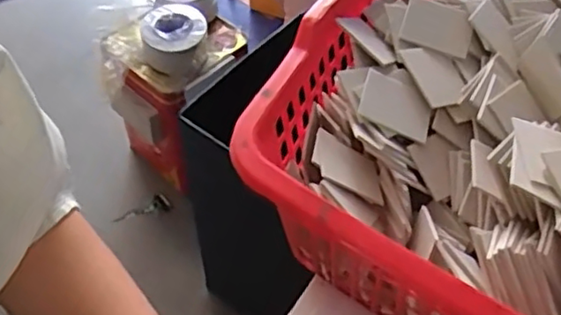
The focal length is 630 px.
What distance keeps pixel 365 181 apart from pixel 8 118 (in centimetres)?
24.4

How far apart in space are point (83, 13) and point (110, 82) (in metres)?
0.848

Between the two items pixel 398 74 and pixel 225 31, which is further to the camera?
pixel 225 31

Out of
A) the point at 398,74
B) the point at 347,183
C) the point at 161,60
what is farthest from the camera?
the point at 161,60

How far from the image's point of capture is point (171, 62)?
1.266 metres

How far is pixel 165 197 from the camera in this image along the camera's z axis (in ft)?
4.884

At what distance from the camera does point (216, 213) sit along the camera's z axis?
49.34 inches

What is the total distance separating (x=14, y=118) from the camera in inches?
13.87

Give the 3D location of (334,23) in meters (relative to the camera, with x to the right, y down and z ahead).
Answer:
(0.042, -0.105, 0.496)

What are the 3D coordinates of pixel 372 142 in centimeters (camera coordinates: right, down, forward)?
(6.4, -1.1, 44.7)

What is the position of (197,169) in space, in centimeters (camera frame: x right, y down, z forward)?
(-16.4, 2.4, 124.4)

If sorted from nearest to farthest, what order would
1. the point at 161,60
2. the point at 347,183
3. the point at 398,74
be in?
1. the point at 347,183
2. the point at 398,74
3. the point at 161,60

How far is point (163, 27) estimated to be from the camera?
1.243m

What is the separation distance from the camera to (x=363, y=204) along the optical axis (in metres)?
0.446

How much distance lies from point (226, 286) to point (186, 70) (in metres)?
0.439

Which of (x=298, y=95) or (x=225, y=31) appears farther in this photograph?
(x=225, y=31)

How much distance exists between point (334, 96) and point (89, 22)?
65.07 inches

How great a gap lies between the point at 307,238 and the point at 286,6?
1076 millimetres

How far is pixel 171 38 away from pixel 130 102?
18.9 centimetres

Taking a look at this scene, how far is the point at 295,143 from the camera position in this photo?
1.606 feet

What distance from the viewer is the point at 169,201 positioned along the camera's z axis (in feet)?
4.879

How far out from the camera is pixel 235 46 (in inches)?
51.34

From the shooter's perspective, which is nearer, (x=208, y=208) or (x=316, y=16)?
(x=316, y=16)
